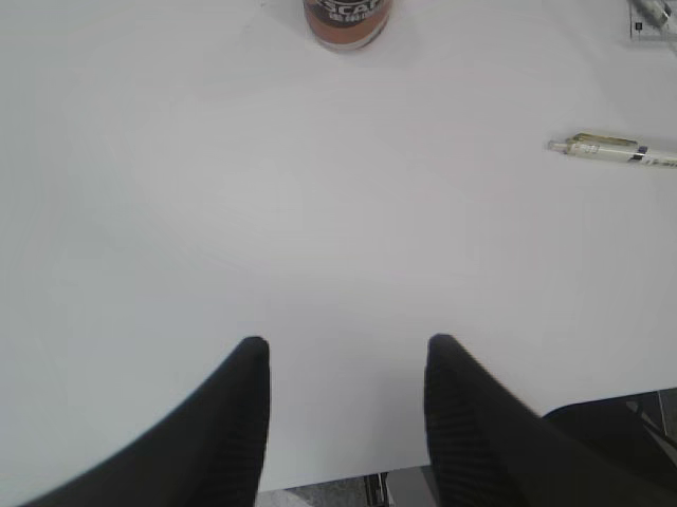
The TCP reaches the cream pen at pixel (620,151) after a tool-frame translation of 18cm to the right, 0cm up and 25cm forward.
